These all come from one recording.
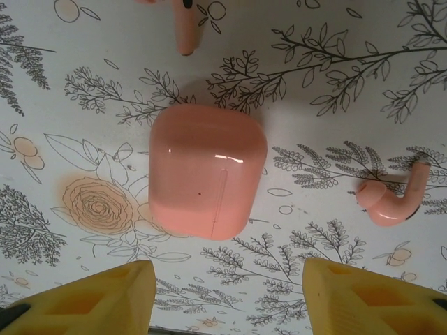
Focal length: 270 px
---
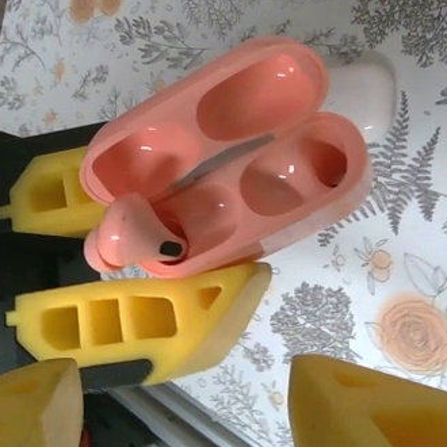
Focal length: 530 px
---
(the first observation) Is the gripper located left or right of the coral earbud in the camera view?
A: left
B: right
A
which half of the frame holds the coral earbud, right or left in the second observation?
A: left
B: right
A
